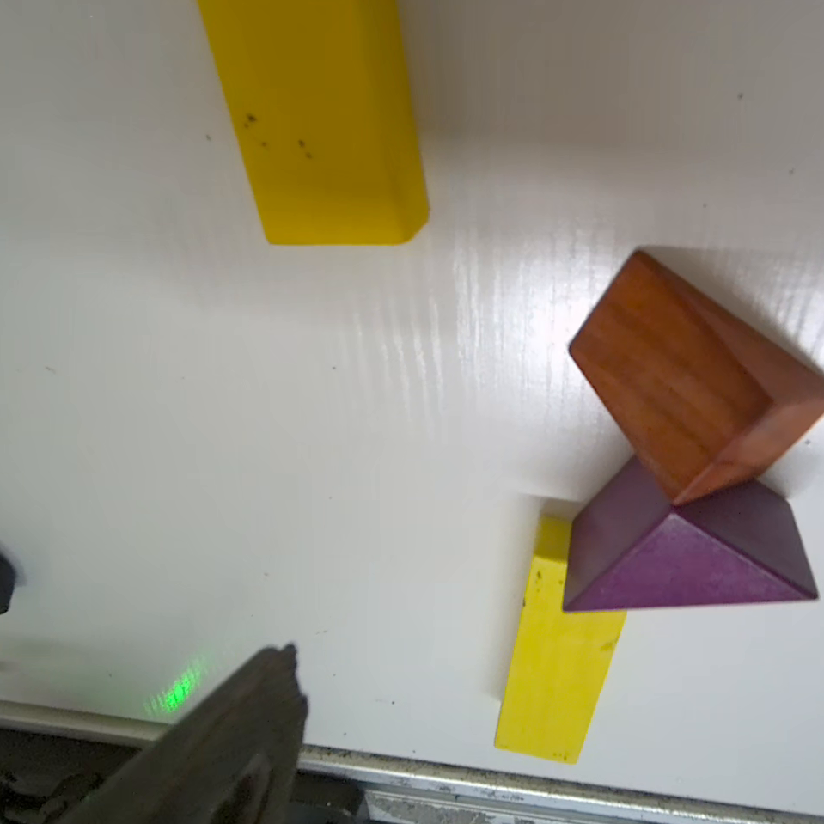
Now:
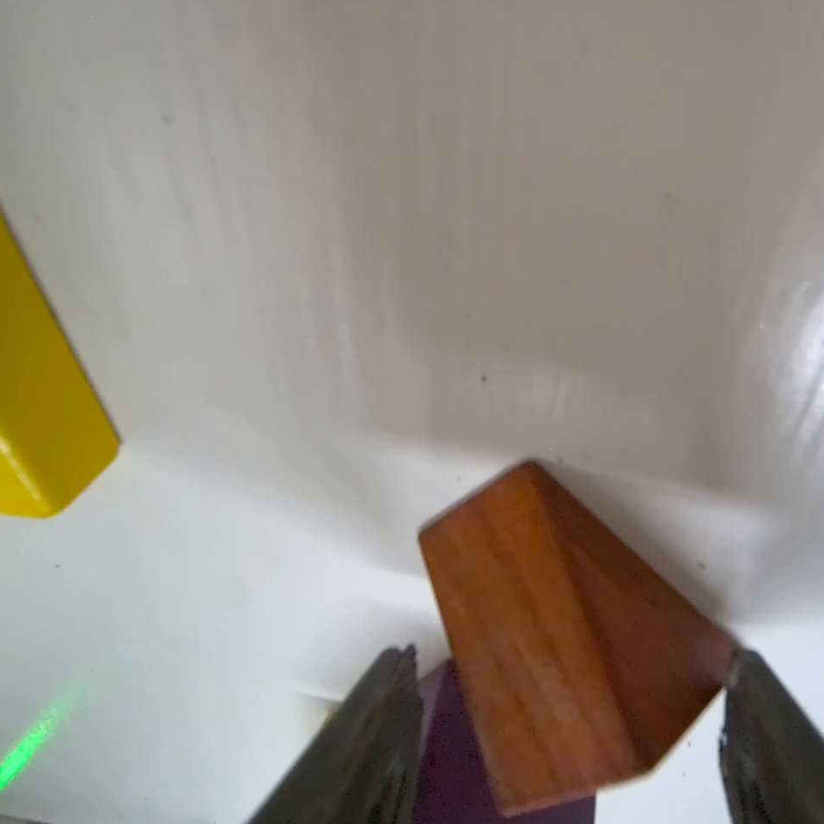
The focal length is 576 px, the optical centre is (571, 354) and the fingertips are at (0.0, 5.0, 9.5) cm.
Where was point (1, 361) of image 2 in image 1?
[391, 73]
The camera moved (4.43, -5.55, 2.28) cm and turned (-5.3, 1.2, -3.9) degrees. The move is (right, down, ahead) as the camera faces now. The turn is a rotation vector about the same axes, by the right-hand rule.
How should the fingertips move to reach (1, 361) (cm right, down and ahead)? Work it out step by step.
Same point in image 1: (391, 73)
Lens distortion: small
Without the rotation = (391, 73) rotated by (5.3, -1.2, 3.9) degrees = (390, -11)
Shift in x = 390 - 1 = 389 px
Pixels from centre = 390 - 571 = -181 px
Depth = (focal length * move right - pixels from centre * move ahead) / shift = (576 * 4.43 - (-181) * 2.28) / 389 = (2551.68 - (-412.68)) / 389 = 2964.36 / 389 = 7.6 cm
Right of the camera = (x - centre x) * depth / focal length = (1 - 571) * 7.6 / 576 = -7.5 cm
Down from the camera = (y - centre y) * depth / focal length = (361 - 354) * 7.6 / 576 = 0.1 cm
Offset = (right, down, depth) - fingertips = (-7.5, 0.1, 7.6) - (0.0, 5.0, 9.5) = (-7.5, -4.9, -1.9) cm
Between the fingers? no
